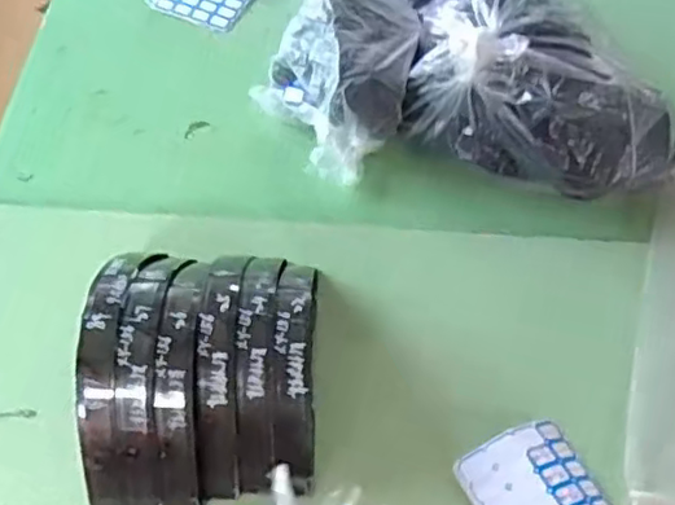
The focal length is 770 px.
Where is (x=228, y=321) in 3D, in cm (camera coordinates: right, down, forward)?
(-9.3, 5.9, 65.0)

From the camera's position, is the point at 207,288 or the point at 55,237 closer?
the point at 207,288

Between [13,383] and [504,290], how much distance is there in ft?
1.641

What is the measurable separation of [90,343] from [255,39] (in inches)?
20.54

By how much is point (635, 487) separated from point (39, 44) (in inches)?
33.92

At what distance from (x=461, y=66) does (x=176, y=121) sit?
365 mm

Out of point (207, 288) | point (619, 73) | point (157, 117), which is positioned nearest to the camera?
point (207, 288)

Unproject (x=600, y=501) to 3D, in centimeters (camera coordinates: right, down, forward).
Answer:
(22.4, 21.3, 65.8)

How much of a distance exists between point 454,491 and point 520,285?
230mm

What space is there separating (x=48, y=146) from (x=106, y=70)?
143 mm

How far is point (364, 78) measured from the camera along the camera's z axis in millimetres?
791

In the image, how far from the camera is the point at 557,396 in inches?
29.05

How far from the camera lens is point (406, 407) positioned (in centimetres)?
72.9

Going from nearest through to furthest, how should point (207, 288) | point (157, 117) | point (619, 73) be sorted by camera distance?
point (207, 288)
point (619, 73)
point (157, 117)

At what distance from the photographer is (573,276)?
0.803m

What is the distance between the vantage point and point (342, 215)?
836 millimetres

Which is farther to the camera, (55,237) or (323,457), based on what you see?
(55,237)

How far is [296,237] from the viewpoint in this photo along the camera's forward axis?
0.824 metres

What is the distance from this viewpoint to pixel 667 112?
784 millimetres

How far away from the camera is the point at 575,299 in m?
0.790

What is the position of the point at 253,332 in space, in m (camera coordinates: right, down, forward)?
(-0.072, 0.068, 0.649)

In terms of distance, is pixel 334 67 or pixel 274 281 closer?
pixel 274 281

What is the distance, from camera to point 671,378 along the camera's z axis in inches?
28.89
